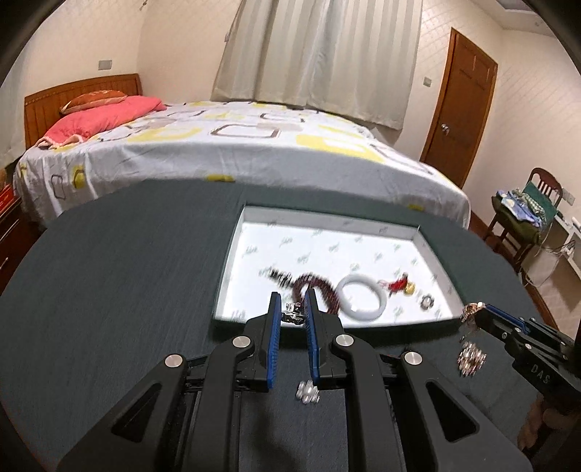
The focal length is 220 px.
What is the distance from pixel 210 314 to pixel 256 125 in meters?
0.754

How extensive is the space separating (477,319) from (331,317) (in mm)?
169

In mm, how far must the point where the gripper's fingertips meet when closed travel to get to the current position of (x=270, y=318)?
35

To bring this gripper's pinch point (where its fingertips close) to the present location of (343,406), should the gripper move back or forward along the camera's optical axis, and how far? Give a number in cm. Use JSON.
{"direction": "forward", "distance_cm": 3.2}

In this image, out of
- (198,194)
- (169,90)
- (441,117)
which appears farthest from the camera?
(441,117)

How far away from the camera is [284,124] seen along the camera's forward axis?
84.9 centimetres

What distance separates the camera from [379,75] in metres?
1.374

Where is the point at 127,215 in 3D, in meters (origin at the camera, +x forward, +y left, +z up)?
(0.340, 0.320, 0.053)

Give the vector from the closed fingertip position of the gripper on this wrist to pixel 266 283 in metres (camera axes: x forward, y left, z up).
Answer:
(0.137, 0.032, -0.014)

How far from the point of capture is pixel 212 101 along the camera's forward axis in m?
1.534

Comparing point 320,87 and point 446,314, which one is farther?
point 320,87

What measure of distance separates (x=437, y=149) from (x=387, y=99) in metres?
0.790

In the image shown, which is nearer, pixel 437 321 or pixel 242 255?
pixel 437 321

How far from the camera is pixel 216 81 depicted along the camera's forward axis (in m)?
1.416

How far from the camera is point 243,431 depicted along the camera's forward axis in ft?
0.437

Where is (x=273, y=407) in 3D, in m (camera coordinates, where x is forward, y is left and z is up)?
(0.156, 0.017, -0.145)

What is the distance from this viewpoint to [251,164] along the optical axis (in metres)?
0.531

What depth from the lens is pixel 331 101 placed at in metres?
1.547

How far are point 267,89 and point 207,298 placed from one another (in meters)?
1.785

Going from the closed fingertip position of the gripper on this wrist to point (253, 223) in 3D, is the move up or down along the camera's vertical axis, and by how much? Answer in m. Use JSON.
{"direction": "up", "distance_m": 0.067}

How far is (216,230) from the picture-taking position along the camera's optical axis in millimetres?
346

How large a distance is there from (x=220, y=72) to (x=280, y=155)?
1.558m

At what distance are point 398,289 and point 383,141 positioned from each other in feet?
6.498

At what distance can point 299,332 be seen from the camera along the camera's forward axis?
0.669 feet

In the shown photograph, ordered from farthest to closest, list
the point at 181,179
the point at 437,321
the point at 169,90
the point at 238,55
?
1. the point at 169,90
2. the point at 238,55
3. the point at 181,179
4. the point at 437,321

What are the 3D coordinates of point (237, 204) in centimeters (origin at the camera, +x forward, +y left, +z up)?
(42.7, 11.0, 7.5)

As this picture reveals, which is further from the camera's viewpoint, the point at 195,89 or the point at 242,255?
the point at 195,89
